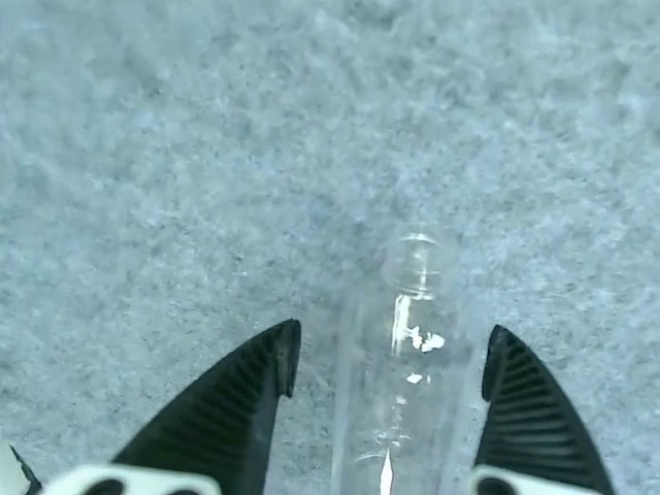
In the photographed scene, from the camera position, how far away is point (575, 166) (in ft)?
0.417

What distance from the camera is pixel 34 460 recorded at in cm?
21.5

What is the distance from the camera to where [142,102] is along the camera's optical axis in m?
0.134

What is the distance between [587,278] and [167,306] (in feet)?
0.456

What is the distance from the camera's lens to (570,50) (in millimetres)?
115

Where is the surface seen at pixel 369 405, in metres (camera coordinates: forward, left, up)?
(0.171, -0.010, -0.058)

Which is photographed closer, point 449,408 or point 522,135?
point 522,135

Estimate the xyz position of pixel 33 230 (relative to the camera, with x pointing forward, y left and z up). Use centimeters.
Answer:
(15.9, 10.5, 0.6)

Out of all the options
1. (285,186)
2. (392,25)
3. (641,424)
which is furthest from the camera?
(641,424)

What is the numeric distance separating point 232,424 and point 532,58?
11.0 cm

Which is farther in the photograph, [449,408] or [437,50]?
[449,408]

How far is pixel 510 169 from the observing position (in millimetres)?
130

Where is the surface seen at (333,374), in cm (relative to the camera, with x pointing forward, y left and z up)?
(17.0, 0.3, -4.6)

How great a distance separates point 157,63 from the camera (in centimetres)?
12.9

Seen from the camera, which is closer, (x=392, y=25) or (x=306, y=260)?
(x=392, y=25)

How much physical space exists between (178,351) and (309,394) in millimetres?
52

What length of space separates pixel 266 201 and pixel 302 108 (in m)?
0.031

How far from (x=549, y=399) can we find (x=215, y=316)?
11.2cm

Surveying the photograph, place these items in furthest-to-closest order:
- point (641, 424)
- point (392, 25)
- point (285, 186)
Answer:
point (641, 424) → point (285, 186) → point (392, 25)

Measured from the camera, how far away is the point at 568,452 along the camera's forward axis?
0.269 feet

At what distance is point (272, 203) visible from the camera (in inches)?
5.63

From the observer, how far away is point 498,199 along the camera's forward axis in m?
0.134

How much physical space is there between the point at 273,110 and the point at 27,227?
0.098 metres
